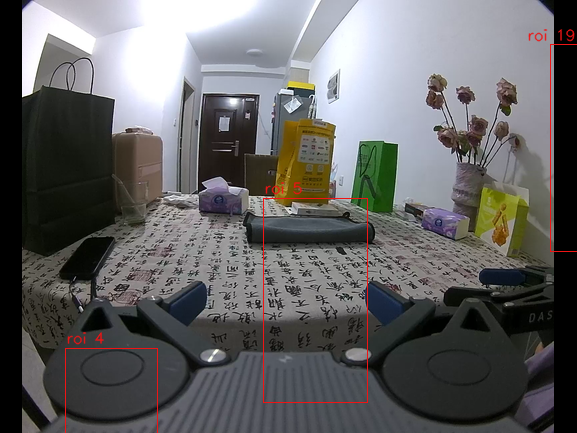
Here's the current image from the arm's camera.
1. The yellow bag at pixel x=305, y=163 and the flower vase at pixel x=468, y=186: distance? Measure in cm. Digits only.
59.5
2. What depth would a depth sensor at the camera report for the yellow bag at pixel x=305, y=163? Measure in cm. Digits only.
83.2
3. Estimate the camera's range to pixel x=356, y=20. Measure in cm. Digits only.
173.8
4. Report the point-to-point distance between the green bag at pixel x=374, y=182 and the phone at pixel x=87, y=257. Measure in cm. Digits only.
91.2
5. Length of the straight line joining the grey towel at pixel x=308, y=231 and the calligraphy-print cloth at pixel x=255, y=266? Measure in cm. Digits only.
16.6
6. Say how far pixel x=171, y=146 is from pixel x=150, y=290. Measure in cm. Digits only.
349.4
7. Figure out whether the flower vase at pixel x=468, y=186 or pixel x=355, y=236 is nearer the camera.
pixel x=355, y=236
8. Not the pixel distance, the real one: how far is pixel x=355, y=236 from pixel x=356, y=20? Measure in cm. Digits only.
235.1
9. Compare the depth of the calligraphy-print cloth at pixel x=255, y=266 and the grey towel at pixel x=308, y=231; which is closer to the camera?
calligraphy-print cloth
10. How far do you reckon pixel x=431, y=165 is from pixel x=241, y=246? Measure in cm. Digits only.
108.0
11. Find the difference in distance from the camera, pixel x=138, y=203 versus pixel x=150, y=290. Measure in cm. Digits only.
26.8
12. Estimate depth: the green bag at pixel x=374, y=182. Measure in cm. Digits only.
89.3
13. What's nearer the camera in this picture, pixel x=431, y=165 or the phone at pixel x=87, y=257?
phone at pixel x=87, y=257
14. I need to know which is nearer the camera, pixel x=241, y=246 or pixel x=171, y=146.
pixel x=241, y=246
